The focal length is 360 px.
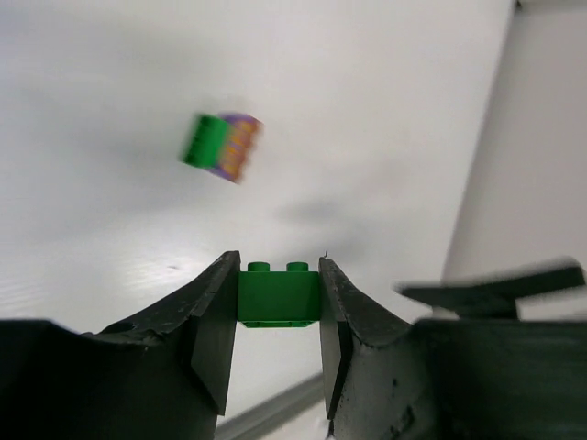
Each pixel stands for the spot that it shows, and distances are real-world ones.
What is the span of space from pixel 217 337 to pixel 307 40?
37.0 cm

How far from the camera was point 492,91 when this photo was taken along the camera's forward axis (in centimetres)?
74.6

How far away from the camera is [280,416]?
0.563m

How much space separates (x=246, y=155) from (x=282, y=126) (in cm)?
7.9

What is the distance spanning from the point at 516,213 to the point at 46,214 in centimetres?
81.8

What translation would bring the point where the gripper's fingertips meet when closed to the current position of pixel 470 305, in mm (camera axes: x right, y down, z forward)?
(147, 49, 136)

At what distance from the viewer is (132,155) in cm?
30.2

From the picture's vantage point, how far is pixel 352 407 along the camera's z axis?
64 mm

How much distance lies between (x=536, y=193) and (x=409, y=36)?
17.54 inches

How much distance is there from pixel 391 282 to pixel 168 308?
63.8cm

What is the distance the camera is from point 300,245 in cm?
47.7

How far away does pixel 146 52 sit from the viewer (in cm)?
28.6

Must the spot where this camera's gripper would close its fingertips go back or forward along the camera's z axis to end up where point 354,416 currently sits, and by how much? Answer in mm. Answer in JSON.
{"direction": "back", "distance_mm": 80}

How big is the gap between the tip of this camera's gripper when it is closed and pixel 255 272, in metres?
0.011

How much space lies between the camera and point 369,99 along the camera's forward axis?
1.594ft

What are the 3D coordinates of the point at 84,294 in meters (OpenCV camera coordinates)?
(-0.180, 0.062, 0.308)

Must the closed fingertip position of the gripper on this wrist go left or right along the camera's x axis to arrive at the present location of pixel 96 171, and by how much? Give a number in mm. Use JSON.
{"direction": "left", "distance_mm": 152}

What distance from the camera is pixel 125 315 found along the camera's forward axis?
0.338 metres

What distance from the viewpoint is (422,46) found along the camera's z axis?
20.98 inches

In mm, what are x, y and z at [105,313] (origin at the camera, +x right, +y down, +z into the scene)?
(-171, 82, 325)

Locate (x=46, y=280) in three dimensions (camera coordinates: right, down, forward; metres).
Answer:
(-0.197, 0.046, 0.284)

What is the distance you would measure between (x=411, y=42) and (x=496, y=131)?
0.379m

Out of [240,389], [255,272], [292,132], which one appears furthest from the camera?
[240,389]

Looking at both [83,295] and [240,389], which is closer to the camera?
[83,295]

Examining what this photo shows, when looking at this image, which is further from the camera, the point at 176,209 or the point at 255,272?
the point at 176,209

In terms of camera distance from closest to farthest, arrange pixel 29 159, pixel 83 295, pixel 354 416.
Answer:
pixel 354 416 < pixel 29 159 < pixel 83 295

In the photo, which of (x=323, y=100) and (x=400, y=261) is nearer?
(x=323, y=100)
